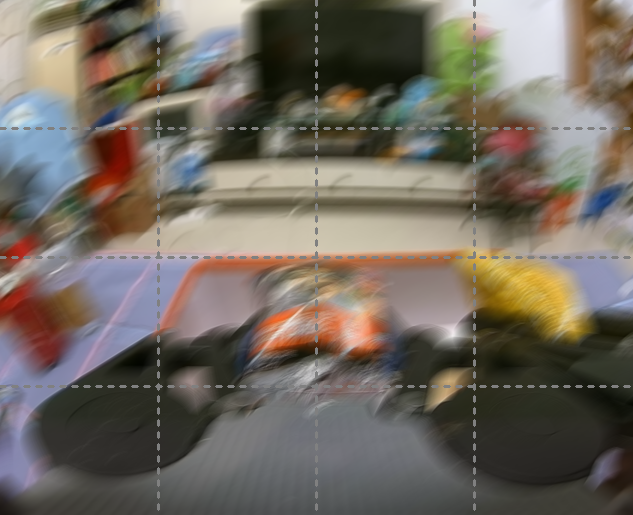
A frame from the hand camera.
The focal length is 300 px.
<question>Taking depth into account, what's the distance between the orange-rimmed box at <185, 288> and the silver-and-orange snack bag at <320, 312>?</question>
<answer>About 0.5 ft</answer>
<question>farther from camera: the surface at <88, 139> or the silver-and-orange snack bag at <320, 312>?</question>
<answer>The surface at <88, 139></answer>
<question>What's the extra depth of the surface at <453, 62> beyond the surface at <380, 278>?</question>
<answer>About 3.6 ft</answer>
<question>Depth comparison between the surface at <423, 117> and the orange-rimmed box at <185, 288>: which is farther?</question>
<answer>The surface at <423, 117></answer>
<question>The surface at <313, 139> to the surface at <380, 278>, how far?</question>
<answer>About 4.4 ft</answer>
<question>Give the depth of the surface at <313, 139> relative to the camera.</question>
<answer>About 4.8 ft</answer>
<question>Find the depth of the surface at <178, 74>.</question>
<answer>About 4.1 ft</answer>
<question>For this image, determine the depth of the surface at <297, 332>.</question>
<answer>About 0.4 ft</answer>
